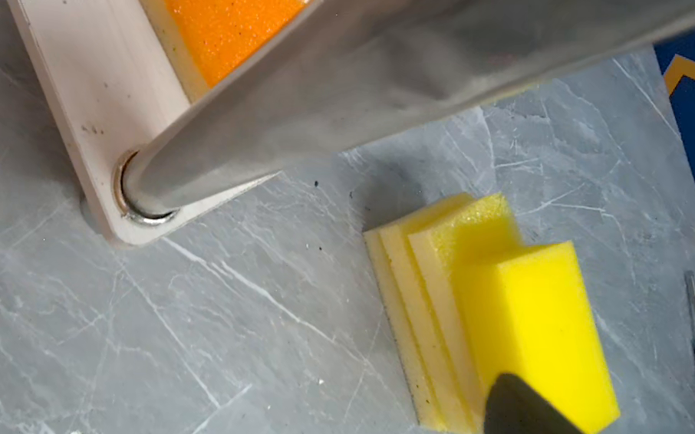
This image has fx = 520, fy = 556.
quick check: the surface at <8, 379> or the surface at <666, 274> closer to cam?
The surface at <8, 379>, I think.
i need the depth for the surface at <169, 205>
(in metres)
The depth is 0.178 metres.
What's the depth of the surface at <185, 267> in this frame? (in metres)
The depth is 0.273 metres.
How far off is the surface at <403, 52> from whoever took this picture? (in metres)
The camera is 0.084 metres from the surface at <403, 52>.
